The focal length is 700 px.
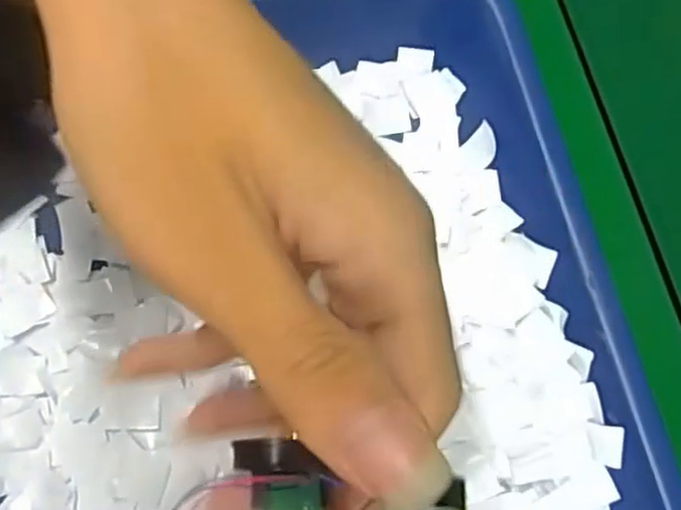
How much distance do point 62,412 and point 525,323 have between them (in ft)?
0.562

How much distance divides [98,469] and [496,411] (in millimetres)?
140

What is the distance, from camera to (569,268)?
9.84 inches

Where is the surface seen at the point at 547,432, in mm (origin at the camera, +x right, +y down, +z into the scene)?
(72, 61, 238)

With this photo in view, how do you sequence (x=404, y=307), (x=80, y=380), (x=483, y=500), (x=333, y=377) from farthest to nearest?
(x=80, y=380) > (x=483, y=500) > (x=404, y=307) > (x=333, y=377)

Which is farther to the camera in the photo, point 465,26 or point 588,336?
point 465,26

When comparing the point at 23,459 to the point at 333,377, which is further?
the point at 23,459

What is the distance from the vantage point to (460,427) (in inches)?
9.36

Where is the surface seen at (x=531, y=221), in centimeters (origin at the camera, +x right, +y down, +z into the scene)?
(7.2, -1.2, 26.3)

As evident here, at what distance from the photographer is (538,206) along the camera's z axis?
261 millimetres

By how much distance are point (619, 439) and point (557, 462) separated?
0.073ft

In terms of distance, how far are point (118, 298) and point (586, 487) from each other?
0.607 ft

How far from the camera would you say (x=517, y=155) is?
0.272 meters

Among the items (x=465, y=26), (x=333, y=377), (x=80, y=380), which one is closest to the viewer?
(x=333, y=377)

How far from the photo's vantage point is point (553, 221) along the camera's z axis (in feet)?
0.837

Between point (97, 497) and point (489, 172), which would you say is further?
point (489, 172)

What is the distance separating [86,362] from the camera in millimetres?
262

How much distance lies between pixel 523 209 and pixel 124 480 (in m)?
0.175

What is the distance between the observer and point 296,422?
121 mm

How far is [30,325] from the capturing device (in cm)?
26.7

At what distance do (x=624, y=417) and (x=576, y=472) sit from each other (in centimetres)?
2.5

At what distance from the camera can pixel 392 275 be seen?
13.8 cm

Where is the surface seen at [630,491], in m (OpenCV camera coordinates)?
(0.100, 0.082, 0.235)
